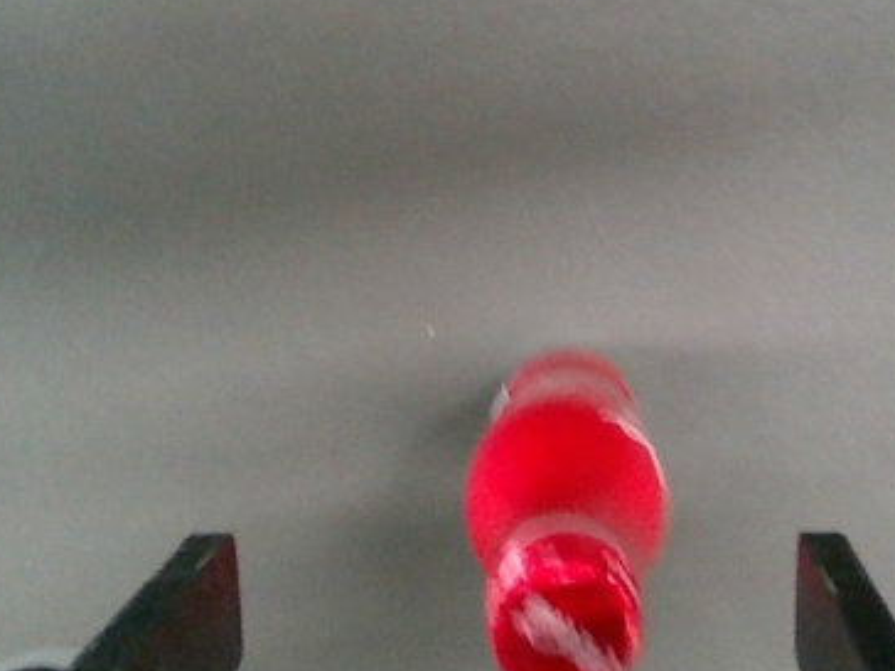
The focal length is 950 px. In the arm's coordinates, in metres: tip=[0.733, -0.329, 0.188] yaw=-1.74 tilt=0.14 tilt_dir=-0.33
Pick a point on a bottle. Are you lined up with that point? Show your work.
Bottle: at (569, 500)
Where the gripper would land: (521, 455)
Gap right in the picture ≈ 0.011 m
Gap up in the picture ≈ -0.005 m
Picture right, in the arm's axes = (cos(yaw), sin(yaw)) = (cos(-1.74), sin(-1.74)) = (-0.168, -0.986)
Picture up, in the arm's axes = (-sin(yaw), cos(yaw)) = (0.986, -0.168)
Move = gap right * picture right + gap up * picture up = 0.011 * (-0.168, -0.986) + (-0.005) * (0.986, -0.168) = (-0.007, -0.010) m
Goal = tip + move = (0.733, -0.329) + (-0.007, -0.010) = (0.726, -0.339) m
Distance to move = sqrt((-0.007)^2 + (-0.010)^2) = 0.012 m
Lined up (within 0.02 m)? 0.012 < 0.02, so yes
